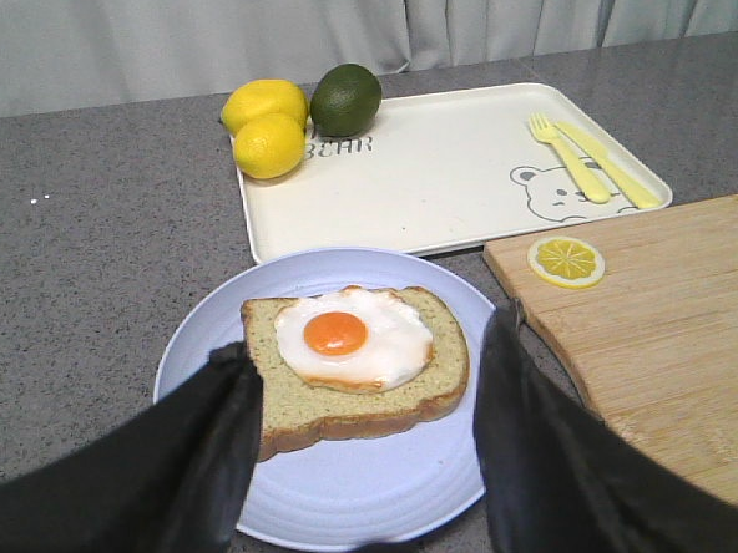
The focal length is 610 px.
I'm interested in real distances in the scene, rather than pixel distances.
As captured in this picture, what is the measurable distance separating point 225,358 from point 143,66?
0.672 metres

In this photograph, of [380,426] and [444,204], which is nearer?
[380,426]

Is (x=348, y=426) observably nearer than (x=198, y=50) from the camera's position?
Yes

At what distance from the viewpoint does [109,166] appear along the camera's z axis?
0.608m

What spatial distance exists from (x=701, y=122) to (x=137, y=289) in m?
0.607

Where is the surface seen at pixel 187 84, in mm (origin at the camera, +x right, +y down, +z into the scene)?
(-213, -226, 716)

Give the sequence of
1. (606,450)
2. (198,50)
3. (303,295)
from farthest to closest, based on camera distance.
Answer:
1. (198,50)
2. (303,295)
3. (606,450)

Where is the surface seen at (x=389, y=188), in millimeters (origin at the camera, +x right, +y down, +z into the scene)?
(19, -83, 573)

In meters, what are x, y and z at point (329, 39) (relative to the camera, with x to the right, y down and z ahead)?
(-0.048, -0.287, 0.732)

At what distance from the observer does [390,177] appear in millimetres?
587

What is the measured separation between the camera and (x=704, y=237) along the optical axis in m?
0.490

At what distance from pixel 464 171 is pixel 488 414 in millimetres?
501

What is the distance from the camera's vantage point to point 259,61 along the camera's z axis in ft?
2.374

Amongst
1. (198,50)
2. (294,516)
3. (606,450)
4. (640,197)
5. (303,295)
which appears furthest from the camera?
(198,50)

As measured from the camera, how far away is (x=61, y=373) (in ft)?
1.368

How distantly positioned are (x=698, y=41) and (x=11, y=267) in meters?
0.891

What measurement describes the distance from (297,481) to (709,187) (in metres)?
0.469

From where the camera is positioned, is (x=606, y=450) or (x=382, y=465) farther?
(x=382, y=465)

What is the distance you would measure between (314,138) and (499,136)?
19.6 cm

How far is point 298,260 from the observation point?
45.8cm

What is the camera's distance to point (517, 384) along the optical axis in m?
0.103

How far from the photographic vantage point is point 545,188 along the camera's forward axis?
57.0 centimetres

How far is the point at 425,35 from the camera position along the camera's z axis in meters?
0.749
